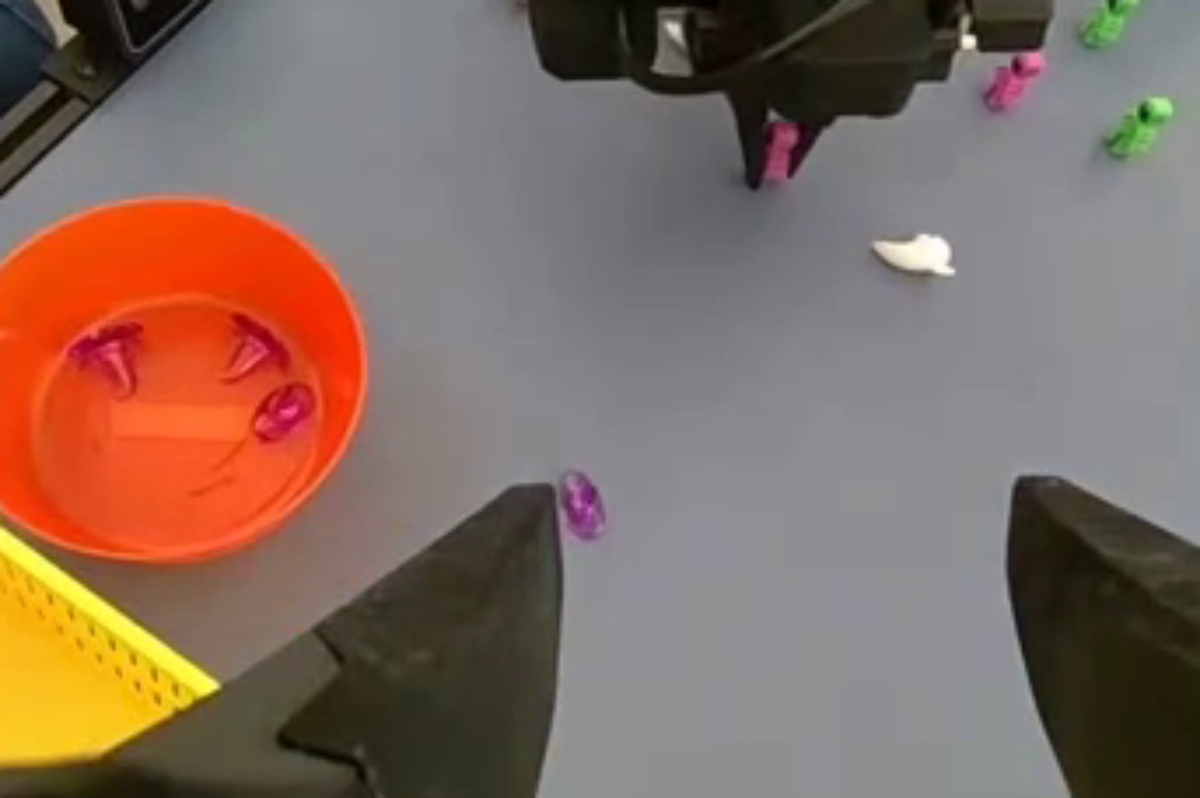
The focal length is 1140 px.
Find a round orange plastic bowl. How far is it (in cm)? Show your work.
Location: (120, 442)
Endpoints: (155, 201), (155, 561)
Apparent span = 561 - 201 = 360 px
Real span ~ 11.4 cm
Distance from the camera = focal length * real span / apparent span = 1140 * 11.4 / 360 = 36.1 cm
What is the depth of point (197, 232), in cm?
37.0
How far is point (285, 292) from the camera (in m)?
0.381
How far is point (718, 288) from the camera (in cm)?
45.5
